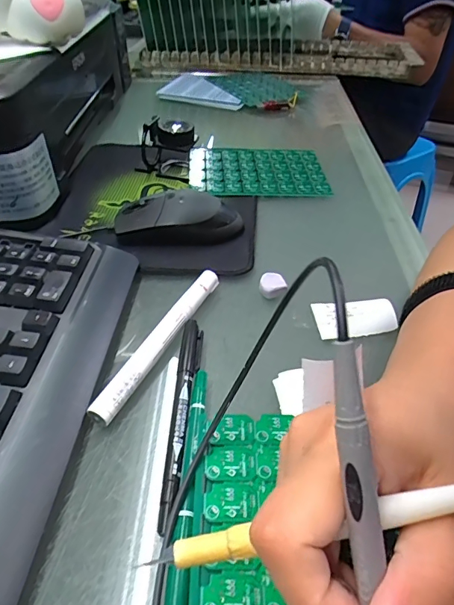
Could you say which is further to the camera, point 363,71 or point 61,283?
point 363,71

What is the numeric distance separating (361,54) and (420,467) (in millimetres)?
931

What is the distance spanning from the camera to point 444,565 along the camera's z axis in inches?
4.93

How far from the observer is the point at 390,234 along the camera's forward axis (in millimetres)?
411

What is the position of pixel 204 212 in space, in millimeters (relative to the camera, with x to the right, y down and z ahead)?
(-20, -79, 378)

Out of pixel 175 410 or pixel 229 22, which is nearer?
pixel 175 410

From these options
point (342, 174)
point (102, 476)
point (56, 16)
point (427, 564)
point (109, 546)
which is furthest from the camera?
point (342, 174)

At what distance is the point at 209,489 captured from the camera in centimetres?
21.2

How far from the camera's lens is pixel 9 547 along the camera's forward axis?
193 millimetres

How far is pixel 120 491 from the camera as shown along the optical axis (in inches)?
8.90

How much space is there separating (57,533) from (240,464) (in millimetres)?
95

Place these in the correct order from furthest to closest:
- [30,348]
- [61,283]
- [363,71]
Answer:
[363,71], [61,283], [30,348]

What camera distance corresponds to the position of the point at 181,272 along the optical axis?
0.358 metres

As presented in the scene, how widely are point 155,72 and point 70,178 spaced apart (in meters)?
0.461

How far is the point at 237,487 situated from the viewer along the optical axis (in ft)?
0.698

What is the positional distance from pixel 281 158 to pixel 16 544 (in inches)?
18.07

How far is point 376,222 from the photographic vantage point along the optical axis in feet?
1.381

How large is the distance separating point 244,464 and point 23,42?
1.412ft

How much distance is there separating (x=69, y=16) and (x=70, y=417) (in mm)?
364

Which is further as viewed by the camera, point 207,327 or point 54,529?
point 207,327

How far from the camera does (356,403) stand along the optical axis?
0.127m

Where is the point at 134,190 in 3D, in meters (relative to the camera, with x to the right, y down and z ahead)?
(-0.100, -0.120, 0.464)

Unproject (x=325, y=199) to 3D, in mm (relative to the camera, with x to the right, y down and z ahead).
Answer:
(104, -110, 458)
